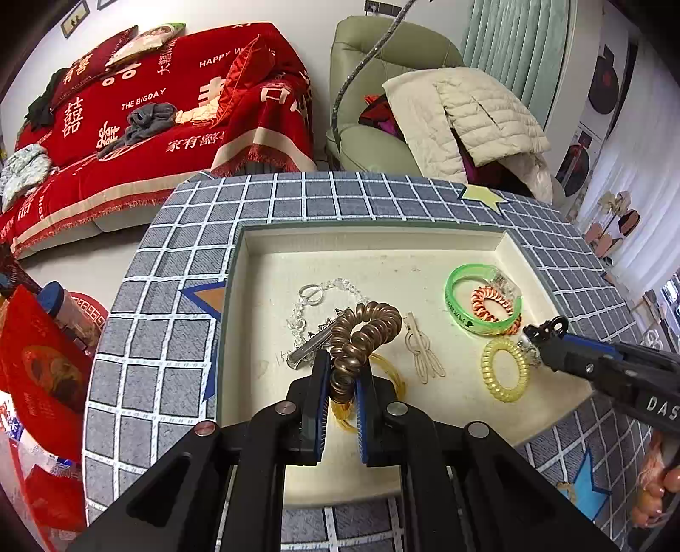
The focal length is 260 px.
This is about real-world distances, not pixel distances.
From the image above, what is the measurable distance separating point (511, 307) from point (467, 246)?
0.305 ft

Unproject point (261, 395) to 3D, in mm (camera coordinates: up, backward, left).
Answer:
(-70, -159, 54)

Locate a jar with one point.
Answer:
(76, 320)

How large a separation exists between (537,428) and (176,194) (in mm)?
495

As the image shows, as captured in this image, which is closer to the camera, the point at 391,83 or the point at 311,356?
the point at 311,356

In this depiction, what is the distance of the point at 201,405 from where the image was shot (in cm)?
14.9

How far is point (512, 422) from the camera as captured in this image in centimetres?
15.5

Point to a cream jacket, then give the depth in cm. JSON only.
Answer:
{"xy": [468, 115], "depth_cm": 49.8}

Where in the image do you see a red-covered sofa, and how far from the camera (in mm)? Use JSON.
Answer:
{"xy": [170, 107], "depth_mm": 825}

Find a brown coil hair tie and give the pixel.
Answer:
[360,335]

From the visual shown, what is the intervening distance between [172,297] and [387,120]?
839 millimetres

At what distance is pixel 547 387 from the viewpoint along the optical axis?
0.175 metres

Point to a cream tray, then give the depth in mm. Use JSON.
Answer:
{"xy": [383, 250], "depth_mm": 258}

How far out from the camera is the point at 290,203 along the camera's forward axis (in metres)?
0.304

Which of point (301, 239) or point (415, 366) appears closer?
point (415, 366)

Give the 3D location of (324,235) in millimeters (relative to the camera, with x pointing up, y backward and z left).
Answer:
(50, -238, 17)

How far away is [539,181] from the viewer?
602 mm

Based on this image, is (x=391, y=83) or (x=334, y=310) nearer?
(x=334, y=310)

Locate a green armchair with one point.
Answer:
(383,84)

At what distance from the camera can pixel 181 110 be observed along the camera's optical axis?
87.4 cm

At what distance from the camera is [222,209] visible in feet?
0.945

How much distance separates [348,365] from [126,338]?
19.9cm

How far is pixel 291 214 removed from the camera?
0.951ft
